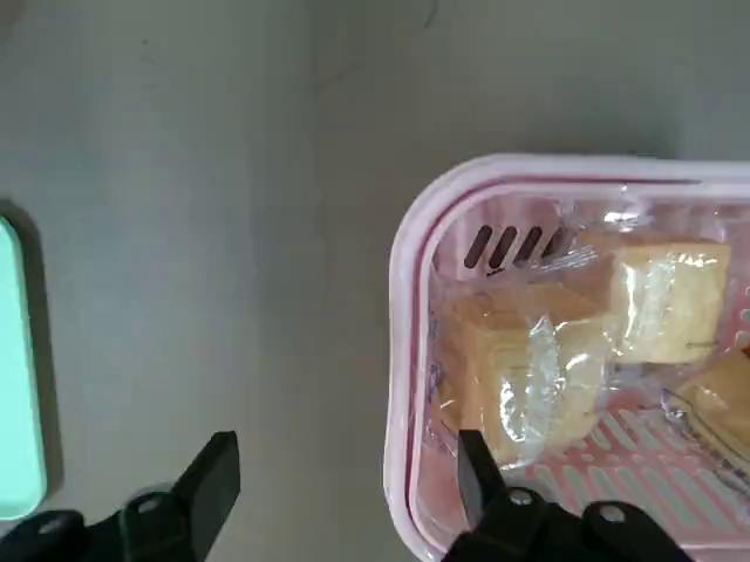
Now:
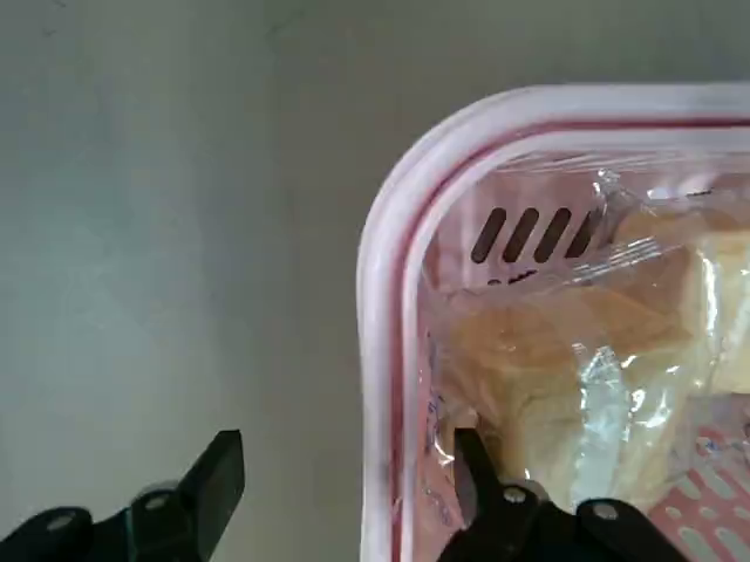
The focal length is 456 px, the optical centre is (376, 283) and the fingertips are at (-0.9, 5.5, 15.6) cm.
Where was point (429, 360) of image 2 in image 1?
[432, 331]
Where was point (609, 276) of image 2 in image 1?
[557, 272]
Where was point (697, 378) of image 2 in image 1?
[616, 347]
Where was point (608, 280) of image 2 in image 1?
[556, 275]
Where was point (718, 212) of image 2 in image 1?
[638, 232]
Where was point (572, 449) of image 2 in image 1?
[524, 387]
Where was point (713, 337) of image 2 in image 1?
[628, 319]
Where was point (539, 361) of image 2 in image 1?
[506, 327]
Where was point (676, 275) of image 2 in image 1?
[603, 274]
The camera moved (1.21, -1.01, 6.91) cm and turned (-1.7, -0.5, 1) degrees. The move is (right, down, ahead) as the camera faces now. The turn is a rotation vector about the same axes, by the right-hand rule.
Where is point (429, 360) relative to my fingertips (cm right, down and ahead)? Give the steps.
Match in image 1: (432, 331)
Lens distortion: small
With the camera's turn undone = (432, 331) rotated by (1.7, 0.5, -1) degrees = (437, 316)
Disparity in y = 316 - 360 = -44 px
Pixels from centre = 316 - 283 = 33 px
Depth = (focal length * move down - pixels from centre * move ahead) / disparity = (456 * (-1.01) - 33 * 6.91) / (-44) = (-460.56 - 228.03) / (-44) = -688.59 / (-44) = 15.6 cm
Right of the camera = (x - centre x) * depth / focal length = (429 - 376) * 15.6 / 456 = 1.8 cm
Down from the camera = (y - centre y) * depth / focal length = (360 - 283) * 15.6 / 456 = 2.6 cm
From the fingertips = (right, down, depth) - fingertips = (1.8, 2.6, 15.6) - (-0.9, 5.5, 15.6) = (2.7, -2.9, 0.0) cm
Between the fingers? no
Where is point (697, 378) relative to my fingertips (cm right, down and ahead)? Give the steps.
Match in image 1: (616, 347)
Lens distortion: small
With the camera's turn undone = (616, 347) rotated by (1.7, 0.5, -1) degrees = (621, 329)
Disparity in x = 621 - 697 = -76 px
Pixels from centre = 621 - 376 = 245 px
Depth = (focal length * move right - pixels from centre * move ahead) / disparity = (456 * 1.21 - 245 * 6.91) / (-76) = (551.76 - 1692.95) / (-76) = -1141.19 / (-76) = 15.0 cm
Right of the camera: about 10.7 cm
Down from the camera: about 3.2 cm
From the fingertips = (right, down, depth) - fingertips = (10.7, 3.2, 15.0) - (-0.9, 5.5, 15.6) = (11.6, -2.3, -0.6) cm
Between the fingers? no
